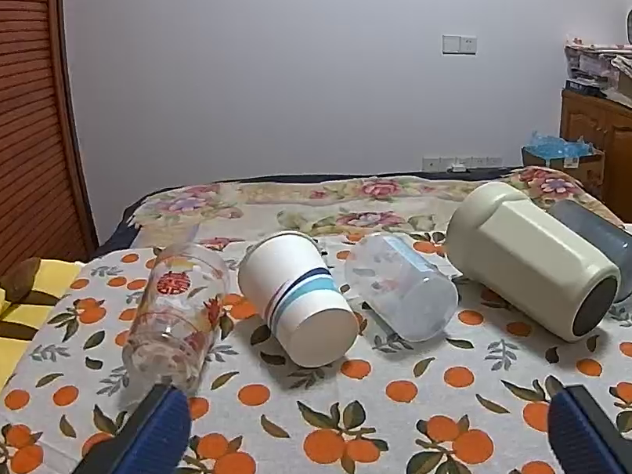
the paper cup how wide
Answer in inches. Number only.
2.2
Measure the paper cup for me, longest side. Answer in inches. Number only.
4.1
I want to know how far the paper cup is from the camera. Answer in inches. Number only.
12.2
